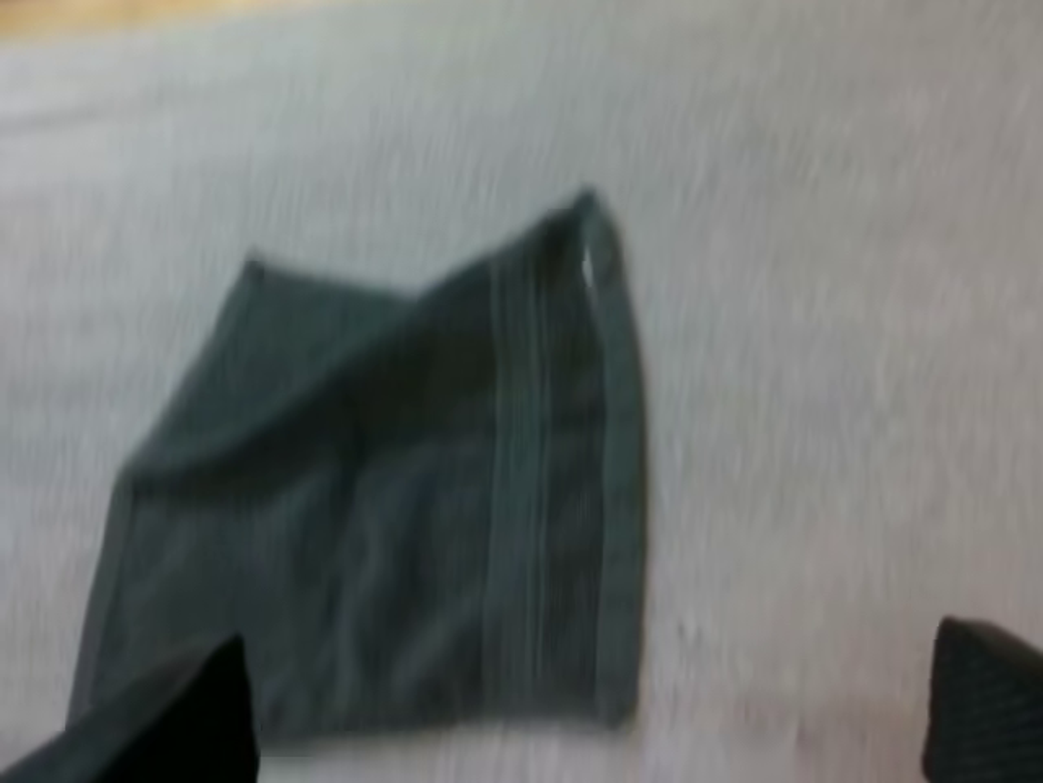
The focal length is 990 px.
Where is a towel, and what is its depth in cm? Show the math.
Pixel: (393, 508)
Opposite edges: (338, 284), (366, 733)
Size in the image = √((366 − 338)² + (733 − 284)²) = 450 px
Physical size ≈ 21.5 cm
Depth = focal length × physical size ÷ size in the image = 990 × 21.5 ÷ 450 = 47.3 cm
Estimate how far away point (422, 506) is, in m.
0.435
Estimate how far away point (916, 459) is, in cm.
39.0
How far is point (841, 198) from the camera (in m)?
0.440
